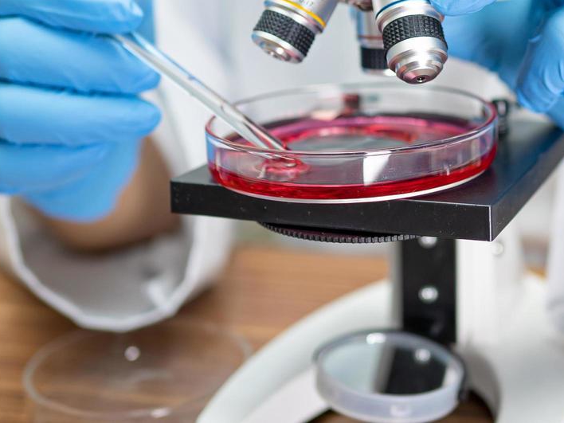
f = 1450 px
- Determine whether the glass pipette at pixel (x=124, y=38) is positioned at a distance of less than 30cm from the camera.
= No
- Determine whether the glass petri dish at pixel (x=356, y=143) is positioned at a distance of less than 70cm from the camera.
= Yes
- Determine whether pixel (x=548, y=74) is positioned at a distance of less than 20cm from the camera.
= No
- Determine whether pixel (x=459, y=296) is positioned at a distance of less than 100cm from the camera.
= Yes
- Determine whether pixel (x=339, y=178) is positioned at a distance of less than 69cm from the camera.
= Yes
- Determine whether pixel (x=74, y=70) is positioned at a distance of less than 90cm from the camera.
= Yes
